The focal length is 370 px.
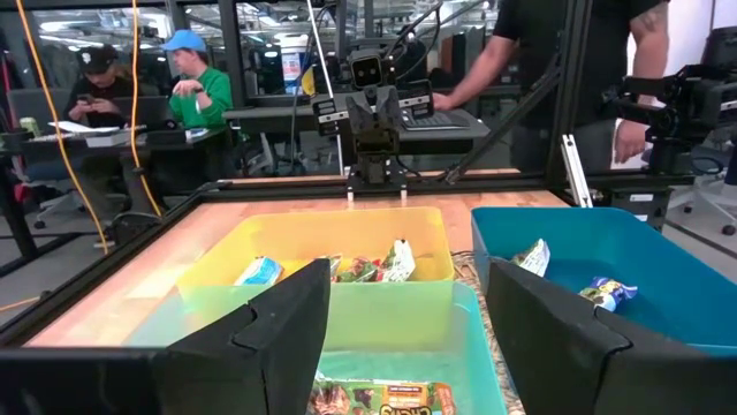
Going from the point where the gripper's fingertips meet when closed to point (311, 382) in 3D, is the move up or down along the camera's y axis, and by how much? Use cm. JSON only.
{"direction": "down", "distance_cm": 2.1}

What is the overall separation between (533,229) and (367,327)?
267mm

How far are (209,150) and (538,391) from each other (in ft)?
6.886

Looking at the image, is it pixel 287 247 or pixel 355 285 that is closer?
pixel 355 285

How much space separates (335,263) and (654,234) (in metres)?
0.361

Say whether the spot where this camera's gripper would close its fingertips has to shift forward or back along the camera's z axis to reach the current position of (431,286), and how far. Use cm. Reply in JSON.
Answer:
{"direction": "forward", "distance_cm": 19.4}

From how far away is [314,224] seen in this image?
0.489 metres

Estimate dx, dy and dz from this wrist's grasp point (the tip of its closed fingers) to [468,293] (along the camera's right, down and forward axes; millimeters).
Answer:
(67, 46, 187)

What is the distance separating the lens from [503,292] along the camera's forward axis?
8.9cm

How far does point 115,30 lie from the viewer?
291.0cm

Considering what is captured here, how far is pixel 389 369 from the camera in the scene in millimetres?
312

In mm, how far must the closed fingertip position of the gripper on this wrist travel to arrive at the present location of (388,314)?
218

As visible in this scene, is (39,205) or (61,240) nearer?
(61,240)

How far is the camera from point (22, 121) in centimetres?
193.8

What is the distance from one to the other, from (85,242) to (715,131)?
3.153m

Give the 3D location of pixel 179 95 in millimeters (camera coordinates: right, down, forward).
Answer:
(-1135, -685, 2181)

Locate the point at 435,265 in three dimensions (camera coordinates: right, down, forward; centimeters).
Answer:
(8.0, 6.8, 46.8)

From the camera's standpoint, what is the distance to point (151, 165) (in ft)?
6.492

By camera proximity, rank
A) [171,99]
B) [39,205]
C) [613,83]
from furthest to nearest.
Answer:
1. [39,205]
2. [171,99]
3. [613,83]

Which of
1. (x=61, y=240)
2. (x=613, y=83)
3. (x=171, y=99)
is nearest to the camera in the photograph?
(x=613, y=83)

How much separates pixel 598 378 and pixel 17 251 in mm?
3234

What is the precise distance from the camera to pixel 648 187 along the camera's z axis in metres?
0.765

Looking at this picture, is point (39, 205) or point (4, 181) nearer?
point (4, 181)

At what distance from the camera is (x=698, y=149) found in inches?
28.17

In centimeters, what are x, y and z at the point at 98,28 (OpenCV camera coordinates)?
(-215.1, -144.1, 290.1)

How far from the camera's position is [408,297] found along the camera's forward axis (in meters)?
0.309

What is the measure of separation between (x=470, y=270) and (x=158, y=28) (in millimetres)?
3288
